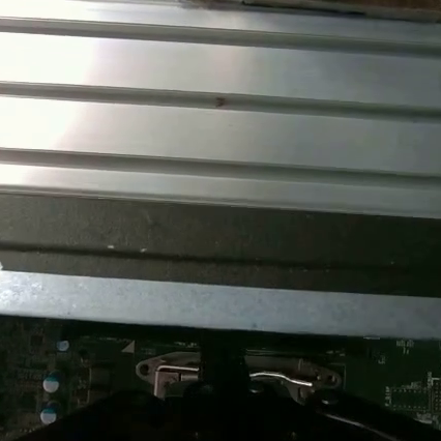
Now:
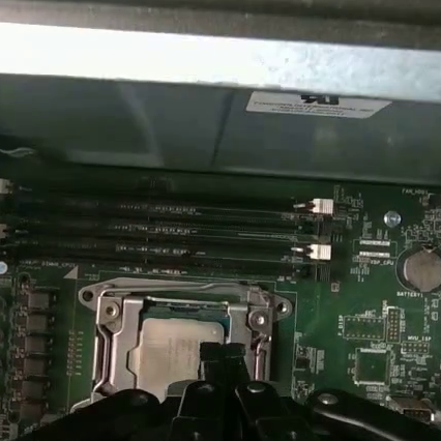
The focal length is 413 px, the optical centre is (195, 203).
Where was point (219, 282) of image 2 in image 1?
[271, 355]
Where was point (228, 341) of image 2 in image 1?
hidden
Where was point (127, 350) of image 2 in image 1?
hidden
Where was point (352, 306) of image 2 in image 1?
[398, 378]
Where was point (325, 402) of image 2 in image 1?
on the gripper
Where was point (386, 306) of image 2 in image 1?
[431, 378]
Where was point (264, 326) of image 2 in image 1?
hidden
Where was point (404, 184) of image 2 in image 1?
out of view
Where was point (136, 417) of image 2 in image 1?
on the gripper
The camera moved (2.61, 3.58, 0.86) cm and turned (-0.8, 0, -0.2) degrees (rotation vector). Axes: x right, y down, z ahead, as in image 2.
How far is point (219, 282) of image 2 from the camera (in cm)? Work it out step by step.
In image 1: (271, 355)
Lens distortion: small
Without the rotation = (271, 355) rotated by (0.8, 0, 0.2) degrees = (270, 349)
Parallax in y = 349 - 282 = 67 px
Pixels from centre = 349 - 203 = 146 px
Depth = (focal length * move down - pixels from centre * move ahead) / parallax = (413 * 3.58 - 146 * 0.86) / 67 = (1478.54 - 125.56) / 67 = 1352.98 / 67 = 20.2 cm
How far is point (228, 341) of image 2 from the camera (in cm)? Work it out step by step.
In image 1: hidden, so can't triangulate
Depth by eye ~ 19.0 cm
